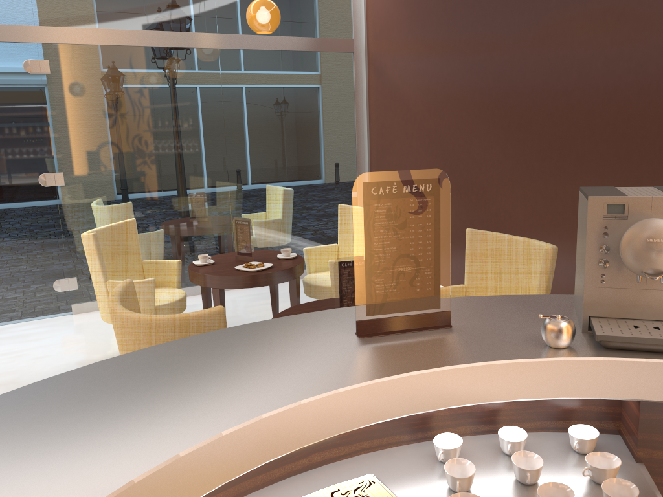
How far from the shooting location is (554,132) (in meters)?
4.07

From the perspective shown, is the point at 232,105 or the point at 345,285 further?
the point at 232,105

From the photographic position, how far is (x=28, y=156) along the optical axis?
5167mm

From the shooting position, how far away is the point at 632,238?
1.29 m

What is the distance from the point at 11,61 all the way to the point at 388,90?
3.58 m

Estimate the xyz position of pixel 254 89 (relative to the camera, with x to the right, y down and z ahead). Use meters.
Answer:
(-0.81, -1.66, 6.00)

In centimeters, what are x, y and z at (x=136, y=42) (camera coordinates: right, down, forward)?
(-183, -194, 541)

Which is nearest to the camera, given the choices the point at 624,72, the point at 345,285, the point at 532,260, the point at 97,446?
the point at 97,446

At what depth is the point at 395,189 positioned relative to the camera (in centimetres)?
142

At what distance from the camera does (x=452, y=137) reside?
5251 mm

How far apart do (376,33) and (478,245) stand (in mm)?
3603

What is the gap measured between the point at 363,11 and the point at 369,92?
87 cm

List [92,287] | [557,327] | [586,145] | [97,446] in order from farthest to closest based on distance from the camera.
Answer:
[92,287] > [586,145] > [557,327] > [97,446]

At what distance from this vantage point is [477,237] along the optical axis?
3.46 metres

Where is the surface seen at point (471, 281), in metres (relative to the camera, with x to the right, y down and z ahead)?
(0.85, 0.20, 3.49)

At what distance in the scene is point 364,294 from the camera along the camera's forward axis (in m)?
1.46

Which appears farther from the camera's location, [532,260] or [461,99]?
[461,99]

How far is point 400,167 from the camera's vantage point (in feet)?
20.0

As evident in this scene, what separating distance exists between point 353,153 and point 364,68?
0.95m

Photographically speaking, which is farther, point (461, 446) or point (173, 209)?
point (173, 209)

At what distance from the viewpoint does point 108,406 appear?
113 cm

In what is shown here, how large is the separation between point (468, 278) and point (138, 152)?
11.8 feet

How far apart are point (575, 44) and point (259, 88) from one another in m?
3.27
